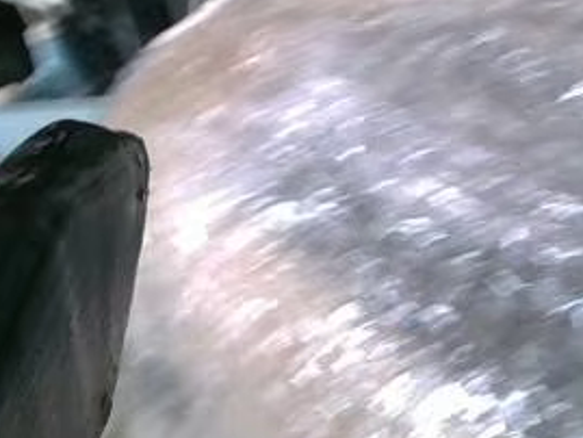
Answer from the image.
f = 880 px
Question: Range to the spot at (484, 226)? Tell me briefly.
Answer: Roughly 0.168 m from the viewpoint.

Question: What's the camera depth reading for the spot at (328, 389)? Tell me briefly.
Answer: About 0.181 m.

Question: What's the distance to the spot at (187, 118) from the camera position? Tell me briefly.
Answer: The spot at (187, 118) sits about 0.253 m away.

Question: Tell me the distance between the camera and the spot at (382, 116). Tell me briefly.
Answer: Close to 0.194 m.

Question: What's the depth to the spot at (94, 265)? Tell me briefly.
Answer: That's 0.085 m.

Question: Could you tell me how far apart the spot at (263, 163) and the spot at (94, 265) really are? Tell me briefly.
Answer: They're about 0.131 m apart.

Question: Would you say the spot at (263, 163) sits under 0.5 m away from the camera?
Answer: Yes.

Question: Depth of the spot at (373, 220) from the viewer? Tell me briefly.
Answer: Its depth is about 0.185 m.

